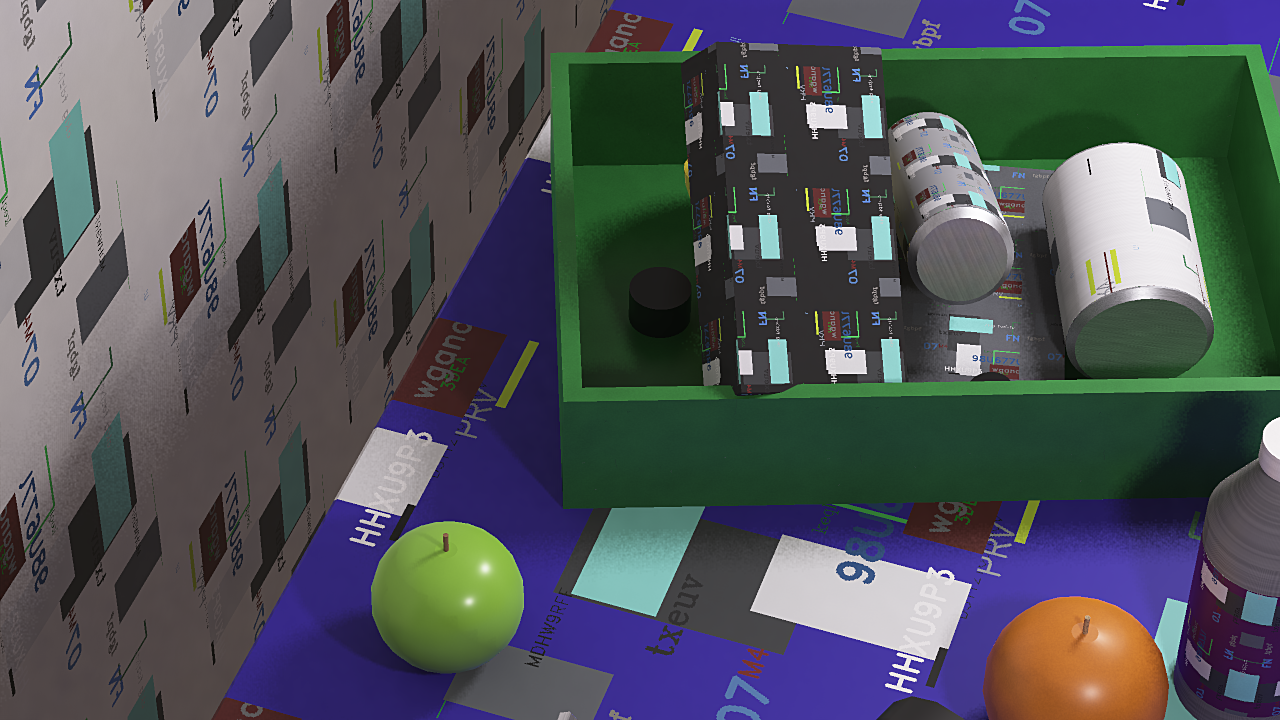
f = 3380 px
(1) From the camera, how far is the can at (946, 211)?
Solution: about 1.65 m
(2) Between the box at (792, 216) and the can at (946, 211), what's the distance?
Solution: about 0.08 m
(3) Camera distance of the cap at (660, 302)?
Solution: about 1.73 m
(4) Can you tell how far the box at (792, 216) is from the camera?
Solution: about 1.64 m
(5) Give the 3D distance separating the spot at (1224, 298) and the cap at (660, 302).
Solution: about 0.30 m
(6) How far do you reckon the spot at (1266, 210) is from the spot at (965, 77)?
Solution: about 0.17 m
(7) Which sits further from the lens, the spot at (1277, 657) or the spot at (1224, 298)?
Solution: the spot at (1224, 298)
